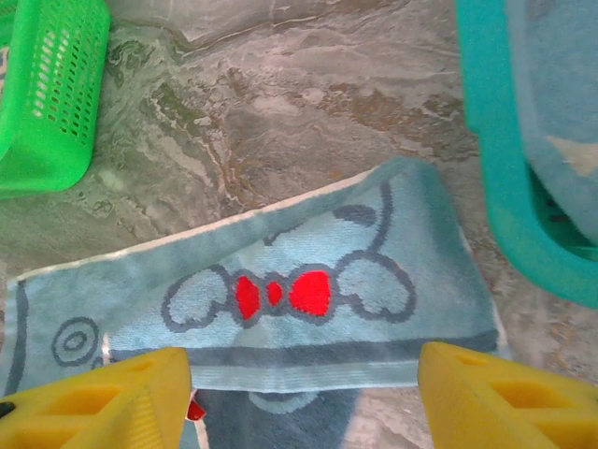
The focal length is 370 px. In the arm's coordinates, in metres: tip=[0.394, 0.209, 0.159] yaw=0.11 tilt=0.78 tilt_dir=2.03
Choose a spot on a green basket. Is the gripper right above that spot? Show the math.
Green basket: at (54, 37)
Going straight down, the gripper lands at: (374, 343)
Offset right in the picture ≈ -0.213 m
Offset up in the picture ≈ 0.222 m
Picture right, in the arm's axes = (cos(yaw), sin(yaw)) = (cos(0.11), sin(0.11)) = (0.994, 0.110)
Picture up, in the arm's axes = (-sin(yaw), cos(yaw)) = (-0.110, 0.994)
Move = offset right * picture right + offset up * picture up = -0.213 * (0.994, 0.110) + 0.222 * (-0.110, 0.994) = (-0.236, 0.197) m
New position = tip + move = (0.394, 0.209) + (-0.236, 0.197) = (0.158, 0.406) m
Length of the move = sqrt((-0.236)^2 + 0.197^2) = 0.307 m
Lined up (within 0.02 m)? 0.307 >= 0.02, so no
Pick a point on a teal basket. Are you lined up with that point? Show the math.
Teal basket: at (536, 236)
Going straight down, the gripper lands at: (374, 343)
Offset right in the picture ≈ 0.067 m
Offset up in the picture ≈ 0.036 m
Picture right, in the arm's axes = (cos(yaw), sin(yaw)) = (cos(0.11), sin(0.11)) = (0.994, 0.110)
Picture up, in the arm's axes = (-sin(yaw), cos(yaw)) = (-0.110, 0.994)
Move = offset right * picture right + offset up * picture up = 0.067 * (0.994, 0.110) + 0.036 * (-0.110, 0.994) = (0.063, 0.043) m
New position = tip + move = (0.394, 0.209) + (0.063, 0.043) = (0.457, 0.252) m
Length of the move = sqrt(0.063^2 + 0.043^2) = 0.076 m
Lined up (within 0.02 m)? 0.076 >= 0.02, so no
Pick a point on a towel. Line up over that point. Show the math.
Towel: at (310, 295)
Going straight down, the gripper lands at: (374, 343)
Offset right in the picture ≈ -0.034 m
Offset up in the picture ≈ 0.028 m
Picture right, in the arm's axes = (cos(yaw), sin(yaw)) = (cos(0.11), sin(0.11)) = (0.994, 0.110)
Picture up, in the arm's axes = (-sin(yaw), cos(yaw)) = (-0.110, 0.994)
Move = offset right * picture right + offset up * picture up = -0.034 * (0.994, 0.110) + 0.028 * (-0.110, 0.994) = (-0.037, 0.024) m
New position = tip + move = (0.394, 0.209) + (-0.037, 0.024) = (0.357, 0.233) m
Length of the move = sqrt((-0.037)^2 + 0.024^2) = 0.044 m
Lined up already (within 0.02 m)? 0.044 >= 0.02, so no
